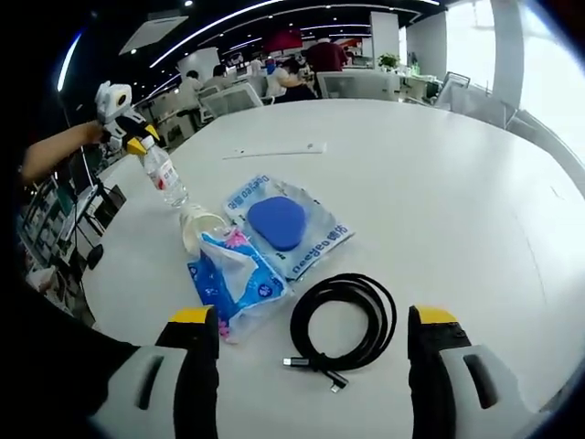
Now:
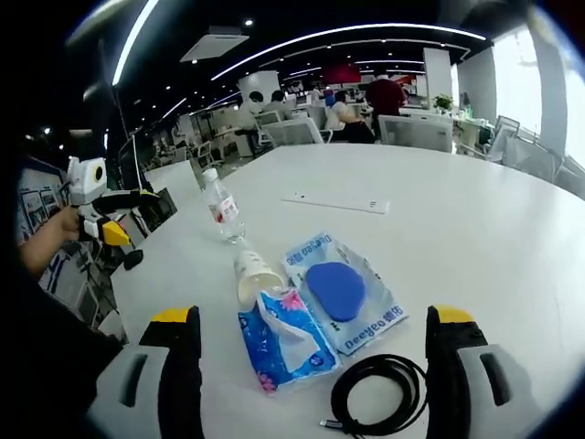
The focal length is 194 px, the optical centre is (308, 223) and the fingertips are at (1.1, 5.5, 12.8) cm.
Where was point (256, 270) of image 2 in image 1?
[197, 214]
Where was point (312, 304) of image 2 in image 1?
[256, 239]
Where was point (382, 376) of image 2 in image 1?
[340, 300]
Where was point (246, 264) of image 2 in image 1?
[188, 213]
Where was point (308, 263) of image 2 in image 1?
[248, 204]
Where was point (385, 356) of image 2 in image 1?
[338, 277]
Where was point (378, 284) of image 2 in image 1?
[318, 209]
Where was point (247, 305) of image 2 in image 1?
[194, 253]
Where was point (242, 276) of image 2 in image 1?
[185, 225]
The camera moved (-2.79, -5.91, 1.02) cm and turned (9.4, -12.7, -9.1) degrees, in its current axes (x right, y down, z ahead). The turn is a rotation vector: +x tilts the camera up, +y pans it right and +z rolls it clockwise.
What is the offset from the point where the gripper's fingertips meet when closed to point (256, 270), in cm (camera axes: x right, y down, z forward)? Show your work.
Same point in image 1: (197, 214)
Lens distortion: too large to triangulate
Depth ≈ 28.0 cm
Right of the camera ≈ -7.8 cm
Down from the camera ≈ 7.0 cm
From the fingertips = (right, down, depth) - fingertips = (-7.8, 7.0, 28.0) - (1.1, 5.5, 12.8) = (-8.9, 1.5, 15.2) cm
If I closed now, would that point be between the fingertips? no
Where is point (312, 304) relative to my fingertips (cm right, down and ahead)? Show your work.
Same point in image 1: (256, 239)
Lens distortion: too large to triangulate
Depth ≈ 27.3 cm
Right of the camera ≈ 0.6 cm
Down from the camera ≈ 12.0 cm
From the fingertips = (right, down, depth) - fingertips = (0.6, 12.0, 27.3) - (1.1, 5.5, 12.8) = (-0.5, 6.5, 14.5) cm
If I closed now, would that point be between the fingertips? no
